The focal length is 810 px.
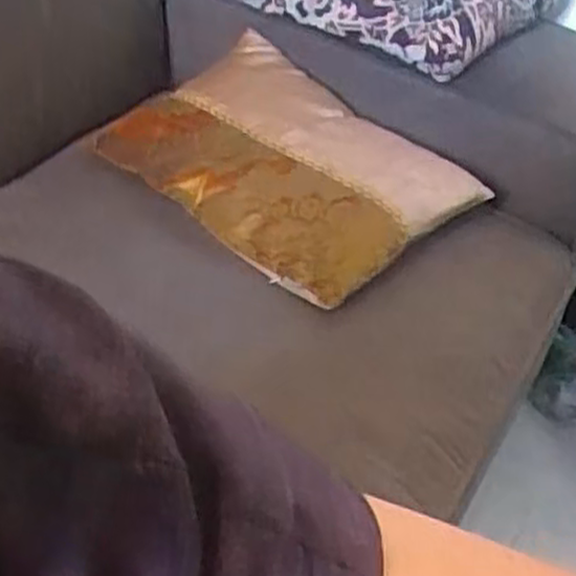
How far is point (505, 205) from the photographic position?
1.039 meters

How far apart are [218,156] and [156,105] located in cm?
14.9

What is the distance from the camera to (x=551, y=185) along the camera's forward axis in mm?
1002

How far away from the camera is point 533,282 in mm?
957

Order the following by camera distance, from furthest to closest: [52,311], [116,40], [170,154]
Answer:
[116,40], [170,154], [52,311]

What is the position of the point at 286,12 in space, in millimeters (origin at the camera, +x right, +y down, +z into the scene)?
(-2, -379, 1120)

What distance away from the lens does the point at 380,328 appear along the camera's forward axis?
3.011 ft

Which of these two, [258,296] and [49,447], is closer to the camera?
[49,447]

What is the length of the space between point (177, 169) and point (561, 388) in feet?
2.296

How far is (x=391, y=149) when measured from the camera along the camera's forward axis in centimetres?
106.4

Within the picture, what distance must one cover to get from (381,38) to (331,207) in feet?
0.851

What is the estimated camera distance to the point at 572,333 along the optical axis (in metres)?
1.266

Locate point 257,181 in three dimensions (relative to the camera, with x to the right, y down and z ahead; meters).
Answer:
(-0.036, -0.123, 0.943)

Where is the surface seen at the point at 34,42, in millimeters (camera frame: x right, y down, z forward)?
(-361, -350, 1175)

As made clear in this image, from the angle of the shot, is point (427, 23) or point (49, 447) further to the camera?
point (427, 23)

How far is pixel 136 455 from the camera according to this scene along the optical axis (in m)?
0.181

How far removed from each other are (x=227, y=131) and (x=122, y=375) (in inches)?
32.66

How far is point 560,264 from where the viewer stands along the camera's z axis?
96.1 cm

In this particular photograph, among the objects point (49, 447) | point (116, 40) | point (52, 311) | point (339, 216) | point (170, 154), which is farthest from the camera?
point (116, 40)

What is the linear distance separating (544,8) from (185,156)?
0.579 m

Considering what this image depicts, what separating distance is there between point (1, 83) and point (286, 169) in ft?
1.708

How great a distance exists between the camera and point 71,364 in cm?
18.8

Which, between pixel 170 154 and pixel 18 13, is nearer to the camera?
pixel 170 154
